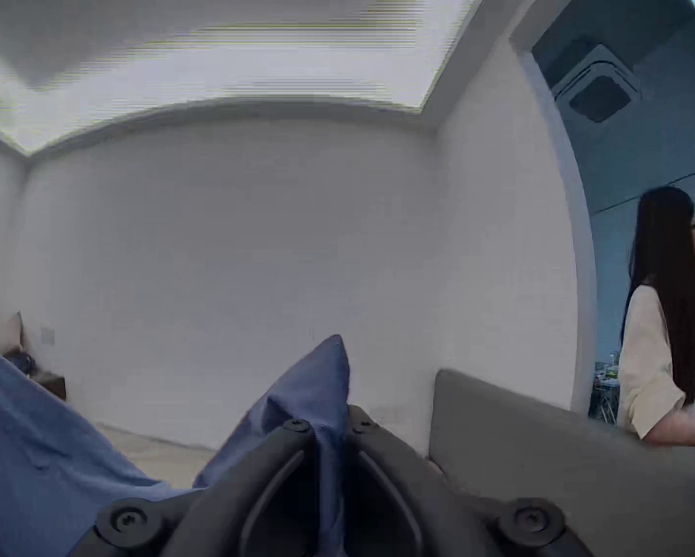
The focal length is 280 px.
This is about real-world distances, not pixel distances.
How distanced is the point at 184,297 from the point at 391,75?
158.1 cm

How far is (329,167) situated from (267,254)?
0.581 meters

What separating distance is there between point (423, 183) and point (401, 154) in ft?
0.718

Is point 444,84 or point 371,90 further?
point 371,90

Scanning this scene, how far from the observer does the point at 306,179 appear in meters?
1.417

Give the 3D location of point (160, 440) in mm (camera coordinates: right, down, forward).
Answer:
(-1007, 871, 1096)

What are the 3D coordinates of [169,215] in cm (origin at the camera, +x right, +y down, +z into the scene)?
(-97.6, -36.5, 130.0)

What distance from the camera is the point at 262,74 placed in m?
1.217

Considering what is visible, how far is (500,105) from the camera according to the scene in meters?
0.879

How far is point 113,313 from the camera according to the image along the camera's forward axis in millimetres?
1182

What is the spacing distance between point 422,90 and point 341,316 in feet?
4.264

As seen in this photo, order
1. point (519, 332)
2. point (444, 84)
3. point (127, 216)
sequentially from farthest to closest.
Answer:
1. point (127, 216)
2. point (444, 84)
3. point (519, 332)

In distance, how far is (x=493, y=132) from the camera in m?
0.961

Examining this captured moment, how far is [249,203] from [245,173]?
188 mm

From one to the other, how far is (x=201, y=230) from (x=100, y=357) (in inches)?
38.68

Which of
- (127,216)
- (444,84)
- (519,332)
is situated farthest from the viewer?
(127,216)

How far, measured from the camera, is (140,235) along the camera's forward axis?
1.263 m

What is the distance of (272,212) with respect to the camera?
54.02 inches

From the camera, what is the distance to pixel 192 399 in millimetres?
1189

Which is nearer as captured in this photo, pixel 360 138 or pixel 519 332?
pixel 519 332

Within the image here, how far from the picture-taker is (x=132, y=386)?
1144mm

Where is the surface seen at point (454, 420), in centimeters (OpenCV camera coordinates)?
(48.1, 61.3, 105.6)

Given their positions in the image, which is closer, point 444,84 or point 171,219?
point 444,84
